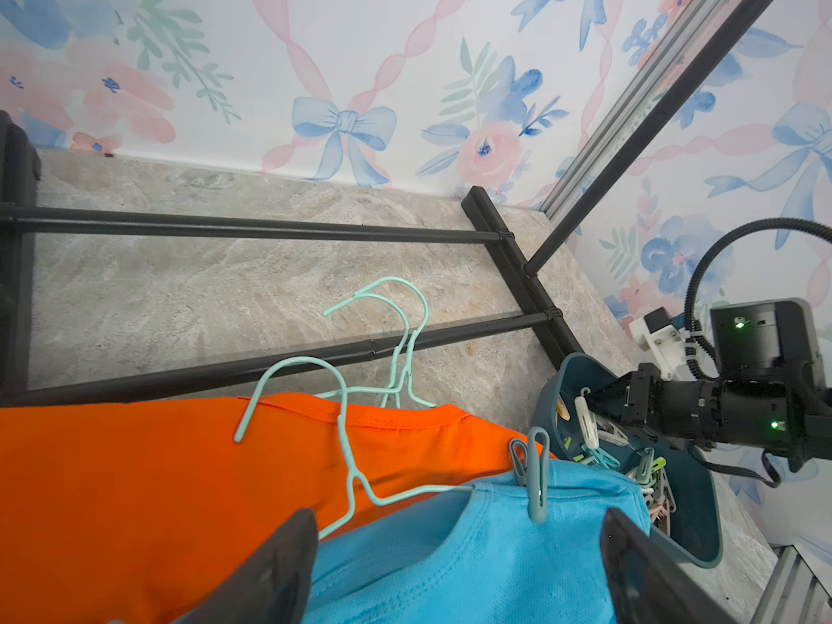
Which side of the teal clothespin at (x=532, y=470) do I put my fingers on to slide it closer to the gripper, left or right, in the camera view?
right
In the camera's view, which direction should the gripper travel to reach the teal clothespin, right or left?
right
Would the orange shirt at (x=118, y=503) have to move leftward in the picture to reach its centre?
no
